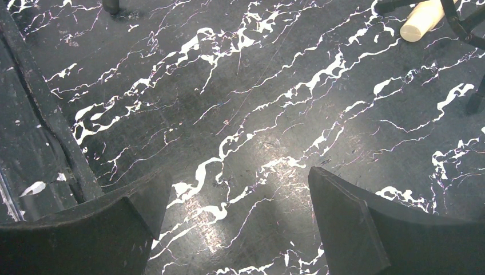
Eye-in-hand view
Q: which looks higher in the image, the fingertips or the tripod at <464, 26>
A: The tripod at <464, 26> is higher in the image.
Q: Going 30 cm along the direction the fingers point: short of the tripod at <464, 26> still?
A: no
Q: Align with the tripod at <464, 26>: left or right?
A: The tripod at <464, 26>? right.
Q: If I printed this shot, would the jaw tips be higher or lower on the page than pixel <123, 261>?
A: In the shot, the jaw tips appear higher than pixel <123, 261>.
